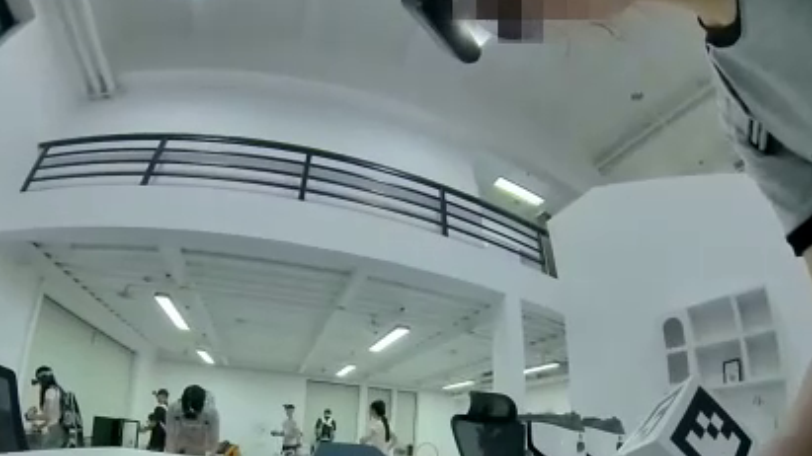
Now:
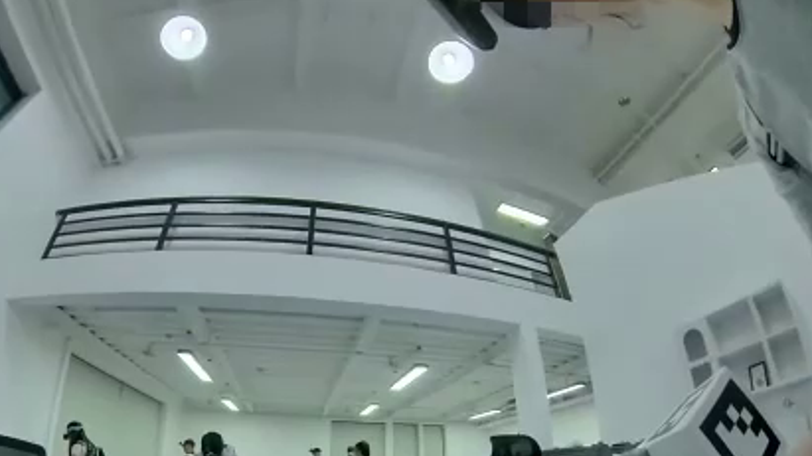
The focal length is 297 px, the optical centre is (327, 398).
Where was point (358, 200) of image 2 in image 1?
[356, 152]
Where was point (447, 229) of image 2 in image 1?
[443, 193]
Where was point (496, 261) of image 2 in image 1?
[489, 230]
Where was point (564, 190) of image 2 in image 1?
[562, 172]
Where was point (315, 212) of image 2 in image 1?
[310, 159]
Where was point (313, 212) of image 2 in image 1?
[308, 159]
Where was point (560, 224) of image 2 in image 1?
[554, 204]
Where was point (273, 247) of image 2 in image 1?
[264, 190]
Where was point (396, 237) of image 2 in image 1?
[390, 194]
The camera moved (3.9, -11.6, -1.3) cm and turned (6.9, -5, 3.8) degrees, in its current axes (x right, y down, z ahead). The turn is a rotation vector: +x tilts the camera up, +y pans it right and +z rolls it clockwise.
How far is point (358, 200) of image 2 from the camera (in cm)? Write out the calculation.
Same point in image 1: (356, 152)
Lens distortion: too large to triangulate
Estimated depth ≈ 299.5 cm
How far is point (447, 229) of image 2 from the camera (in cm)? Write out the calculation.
Same point in image 1: (443, 193)
Lens distortion: too large to triangulate
Estimated depth ≈ 286.7 cm
